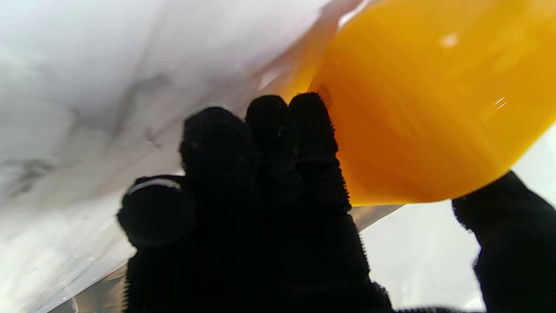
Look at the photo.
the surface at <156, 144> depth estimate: 0.092 m
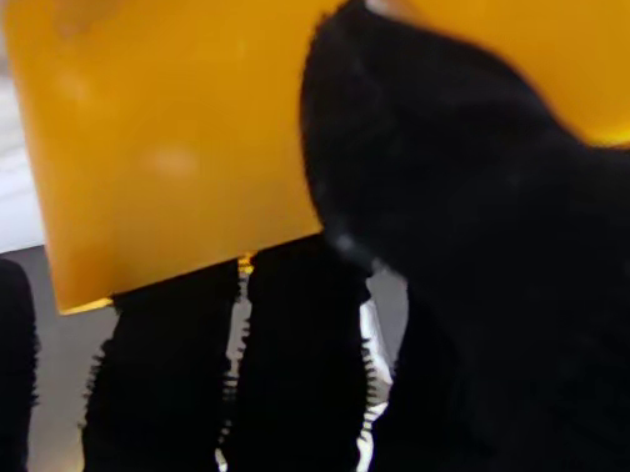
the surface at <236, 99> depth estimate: 0.101 m
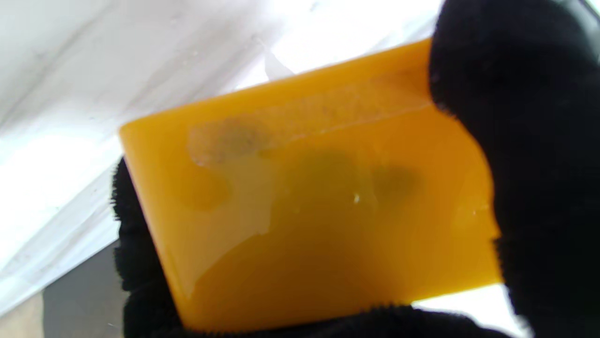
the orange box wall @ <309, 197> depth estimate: 0.067 m
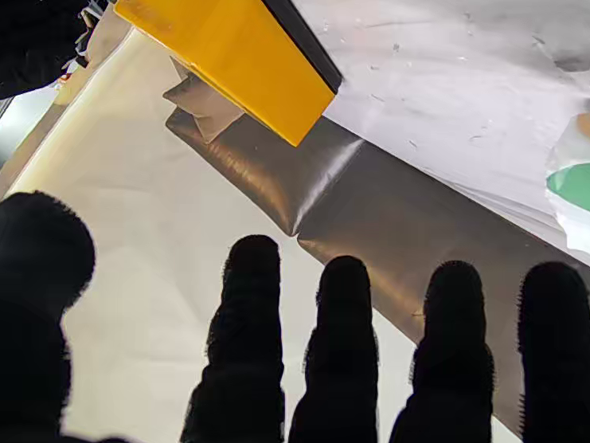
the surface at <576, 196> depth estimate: 0.171 m
